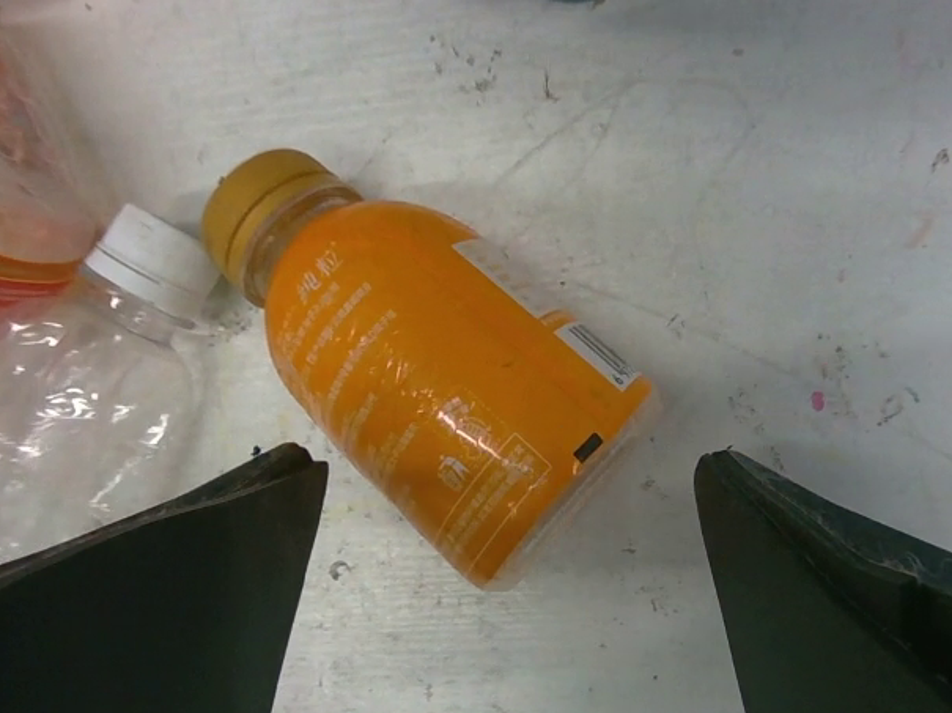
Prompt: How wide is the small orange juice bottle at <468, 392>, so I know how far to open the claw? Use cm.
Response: about 5.7 cm

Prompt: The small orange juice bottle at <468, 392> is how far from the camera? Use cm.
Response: about 13.8 cm

